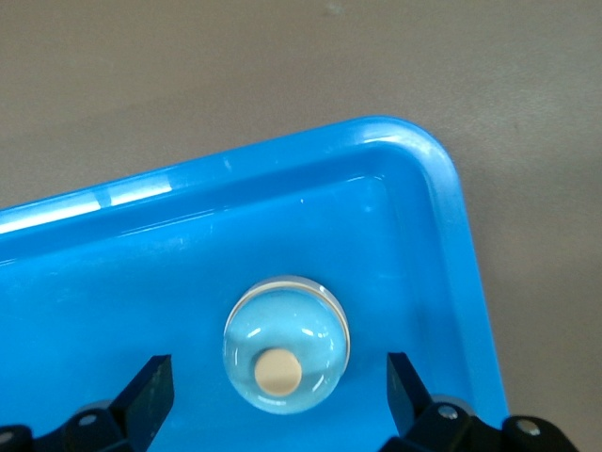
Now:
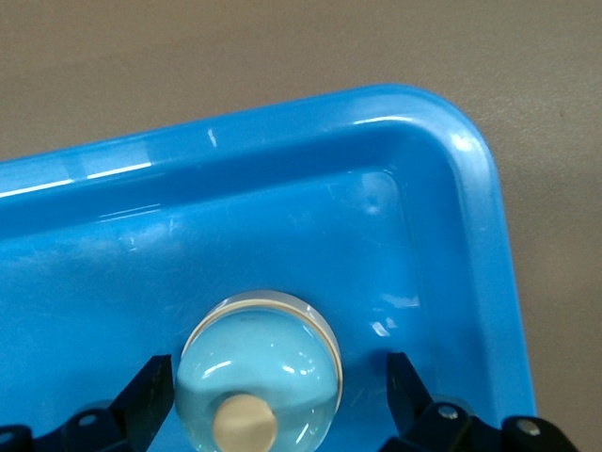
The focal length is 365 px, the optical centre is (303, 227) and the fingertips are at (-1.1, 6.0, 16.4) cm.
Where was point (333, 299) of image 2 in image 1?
[340, 280]
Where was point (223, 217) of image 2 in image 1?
[244, 221]
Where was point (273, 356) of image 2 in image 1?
[297, 323]
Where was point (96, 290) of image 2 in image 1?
[139, 286]
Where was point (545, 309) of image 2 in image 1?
[509, 282]
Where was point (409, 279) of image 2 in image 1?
[399, 262]
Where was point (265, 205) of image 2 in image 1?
[280, 210]
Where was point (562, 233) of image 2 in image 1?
[520, 220]
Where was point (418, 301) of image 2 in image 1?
[406, 280]
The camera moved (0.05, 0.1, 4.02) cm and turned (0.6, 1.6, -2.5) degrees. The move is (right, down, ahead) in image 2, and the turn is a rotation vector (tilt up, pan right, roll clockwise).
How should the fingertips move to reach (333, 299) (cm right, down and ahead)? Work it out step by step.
Match in image 1: (340, 280)
Lens distortion: small
Corrected for the turn = (340, 280) rotated by (-0.6, -1.6, 2.5) degrees = (327, 285)
Disparity in y = 285 - 299 = -14 px
Pixels from centre = 285 - 227 = 58 px
Depth = (focal length · move down - pixels from centre · move ahead) / disparity = (365 · 0.1 - 58 · 4.02) / (-14) = (36.5 - 233.16) / (-14) = -196.66 / (-14) = 14.0 cm
Right of the camera = (x - centre x) · depth / focal length = (333 - 303) · 14.0 / 365 = 1.2 cm
Down from the camera = (y - centre y) · depth / focal length = (299 - 227) · 14.0 / 365 = 2.8 cm
Offset = (right, down, depth) - fingertips = (1.2, 2.8, 14.0) - (-1.1, 6.0, 16.4) = (2.3, -3.2, -2.4) cm
Between the fingers? no
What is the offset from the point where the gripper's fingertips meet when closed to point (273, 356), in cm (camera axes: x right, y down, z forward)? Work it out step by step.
Match in image 1: (297, 323)
Lens distortion: small
Corrected for the turn = (297, 323) rotated by (-0.6, -1.6, 2.5) degrees = (282, 327)
Disparity in y = 327 - 356 = -29 px
Pixels from centre = 327 - 227 = 100 px
Depth = (focal length · move down - pixels from centre · move ahead) / disparity = (365 · 0.1 - 100 · 4.02) / (-29) = (36.5 - 402) / (-29) = -365.5 / (-29) = 12.6 cm
Right of the camera = (x - centre x) · depth / focal length = (273 - 303) · 12.6 / 365 = -1.0 cm
Down from the camera = (y - centre y) · depth / focal length = (356 - 227) · 12.6 / 365 = 4.5 cm
Offset = (right, down, depth) - fingertips = (-1.0, 4.5, 12.6) - (-1.1, 6.0, 16.4) = (0.1, -1.5, -3.8) cm
Between the fingers? no
